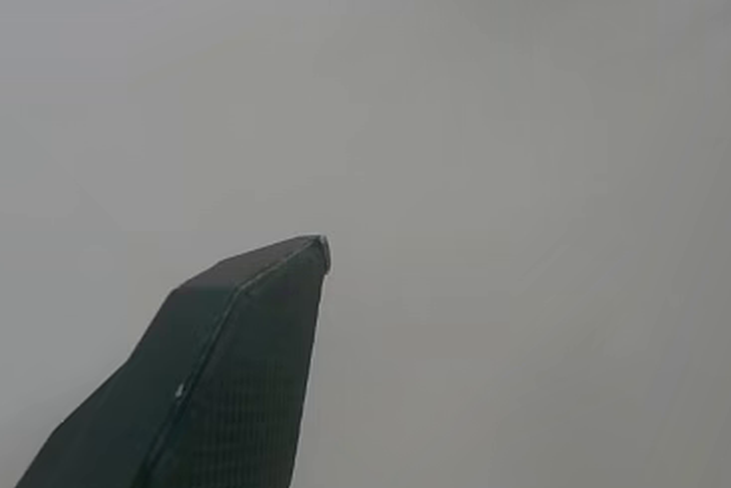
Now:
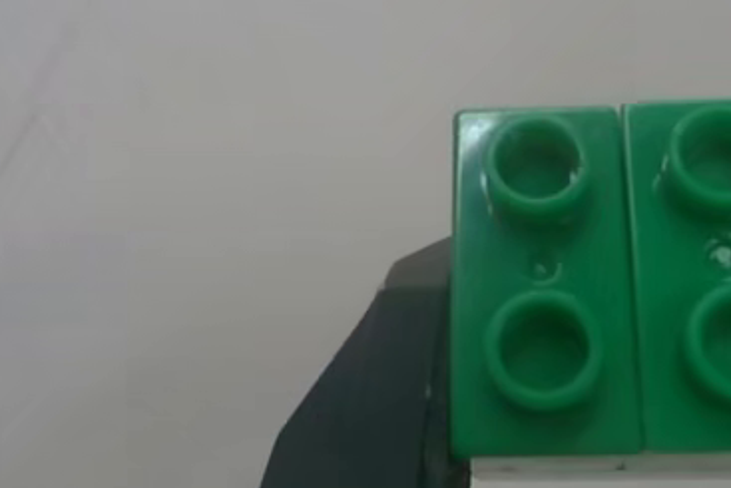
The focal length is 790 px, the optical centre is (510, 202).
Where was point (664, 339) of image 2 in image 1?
out of view
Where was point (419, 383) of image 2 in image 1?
on the gripper
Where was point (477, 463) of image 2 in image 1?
on the gripper
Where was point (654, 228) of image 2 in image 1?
out of view
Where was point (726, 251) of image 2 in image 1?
out of view
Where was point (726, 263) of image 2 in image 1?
out of view
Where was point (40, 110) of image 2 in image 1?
out of view
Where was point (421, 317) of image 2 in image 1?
on the gripper
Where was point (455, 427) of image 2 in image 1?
on the gripper
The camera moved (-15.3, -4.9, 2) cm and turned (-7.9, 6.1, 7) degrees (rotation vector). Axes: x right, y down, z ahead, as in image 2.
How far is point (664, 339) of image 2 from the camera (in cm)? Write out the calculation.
In image 1: out of view, so can't triangulate
Depth ≈ 6.7 cm
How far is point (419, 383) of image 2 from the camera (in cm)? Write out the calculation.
In image 1: it moves with the camera, so can't triangulate
Depth ≈ 6.6 cm
